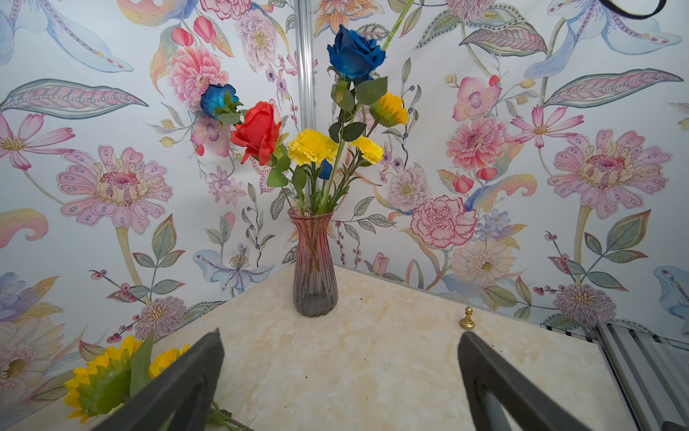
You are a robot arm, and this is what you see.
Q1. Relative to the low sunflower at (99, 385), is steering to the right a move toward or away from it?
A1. away from

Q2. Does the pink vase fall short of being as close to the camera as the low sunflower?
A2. yes

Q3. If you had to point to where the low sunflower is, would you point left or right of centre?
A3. left

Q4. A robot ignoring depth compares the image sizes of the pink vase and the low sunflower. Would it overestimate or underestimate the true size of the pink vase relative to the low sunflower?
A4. underestimate

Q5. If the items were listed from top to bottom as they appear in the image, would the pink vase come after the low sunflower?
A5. no

